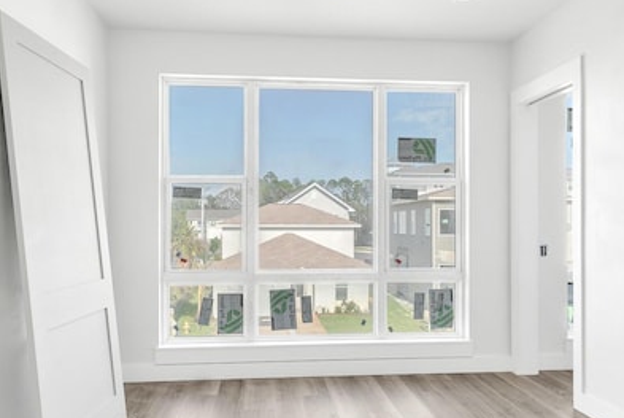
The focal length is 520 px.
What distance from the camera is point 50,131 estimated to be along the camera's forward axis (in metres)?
2.73

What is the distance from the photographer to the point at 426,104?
453cm

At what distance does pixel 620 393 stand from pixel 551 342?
55.8 inches

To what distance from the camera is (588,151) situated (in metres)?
3.37

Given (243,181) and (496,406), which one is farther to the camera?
(243,181)

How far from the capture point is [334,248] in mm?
4374

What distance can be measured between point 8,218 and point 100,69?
174 cm

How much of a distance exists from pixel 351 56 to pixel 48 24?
7.39ft

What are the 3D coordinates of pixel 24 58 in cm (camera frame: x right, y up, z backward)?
(-140, 73, -254)

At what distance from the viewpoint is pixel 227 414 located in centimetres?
333

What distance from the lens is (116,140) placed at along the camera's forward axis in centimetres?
404

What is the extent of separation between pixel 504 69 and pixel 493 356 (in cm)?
239

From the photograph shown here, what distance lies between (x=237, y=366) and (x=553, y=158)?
3.14 m

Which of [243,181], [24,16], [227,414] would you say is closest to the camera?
[24,16]

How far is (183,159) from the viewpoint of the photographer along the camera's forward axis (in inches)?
166

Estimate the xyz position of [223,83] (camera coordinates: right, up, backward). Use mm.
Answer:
(-727, 1022, -4283)

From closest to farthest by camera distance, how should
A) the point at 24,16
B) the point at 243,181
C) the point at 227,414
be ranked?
the point at 24,16
the point at 227,414
the point at 243,181

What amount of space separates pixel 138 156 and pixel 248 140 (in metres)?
0.87

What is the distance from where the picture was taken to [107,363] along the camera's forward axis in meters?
3.10

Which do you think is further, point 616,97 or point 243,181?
point 243,181

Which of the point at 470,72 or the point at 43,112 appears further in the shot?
the point at 470,72

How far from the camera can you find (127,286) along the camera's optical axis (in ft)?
13.2

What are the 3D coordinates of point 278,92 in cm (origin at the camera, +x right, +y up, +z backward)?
(-28, 96, -434)
